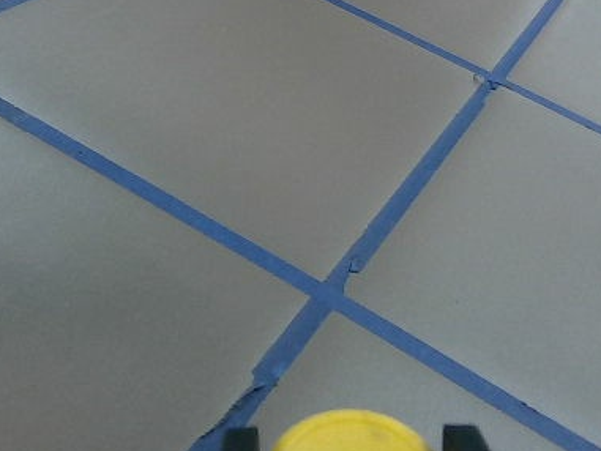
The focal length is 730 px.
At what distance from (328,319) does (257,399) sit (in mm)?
49

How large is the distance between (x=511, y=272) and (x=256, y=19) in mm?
220

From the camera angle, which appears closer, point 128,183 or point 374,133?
point 128,183

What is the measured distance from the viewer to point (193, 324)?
271 mm

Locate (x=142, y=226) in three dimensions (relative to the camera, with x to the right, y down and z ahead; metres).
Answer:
(-0.065, 0.000, 0.300)

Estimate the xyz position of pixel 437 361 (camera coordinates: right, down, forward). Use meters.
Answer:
(0.053, 0.053, 0.287)

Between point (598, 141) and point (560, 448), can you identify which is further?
point (598, 141)

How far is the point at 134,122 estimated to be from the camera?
34.6 cm

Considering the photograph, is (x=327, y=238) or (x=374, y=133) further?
(x=374, y=133)

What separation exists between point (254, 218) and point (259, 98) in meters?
0.092

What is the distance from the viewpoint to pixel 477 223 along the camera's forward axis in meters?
0.355

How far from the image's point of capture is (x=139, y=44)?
39.4cm

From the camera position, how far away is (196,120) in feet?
1.177

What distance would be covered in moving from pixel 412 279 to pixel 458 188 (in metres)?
0.077

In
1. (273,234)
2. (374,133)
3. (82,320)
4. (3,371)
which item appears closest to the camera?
(3,371)

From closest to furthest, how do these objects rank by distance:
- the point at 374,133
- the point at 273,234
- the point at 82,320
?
the point at 82,320
the point at 273,234
the point at 374,133

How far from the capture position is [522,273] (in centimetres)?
33.7

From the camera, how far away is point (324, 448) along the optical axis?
0.481 ft

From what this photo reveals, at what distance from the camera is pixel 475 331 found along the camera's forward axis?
0.304 meters

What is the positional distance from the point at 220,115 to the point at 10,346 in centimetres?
16.4

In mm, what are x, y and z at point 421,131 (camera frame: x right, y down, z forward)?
(66, -51, 400)

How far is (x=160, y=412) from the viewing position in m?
0.243

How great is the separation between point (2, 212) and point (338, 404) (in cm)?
15.0
